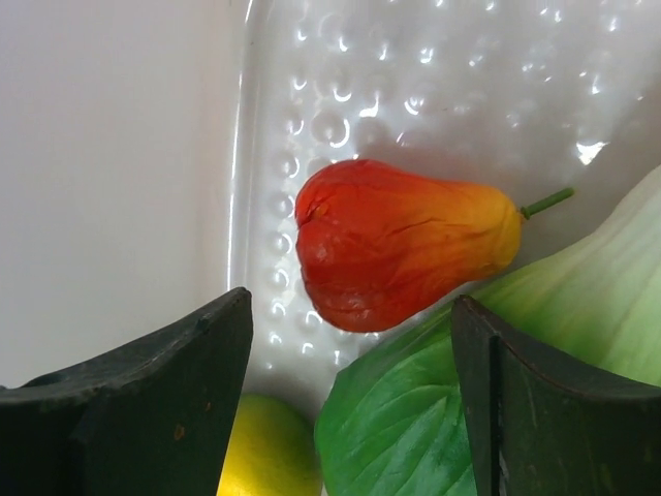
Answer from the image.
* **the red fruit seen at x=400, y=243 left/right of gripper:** Right
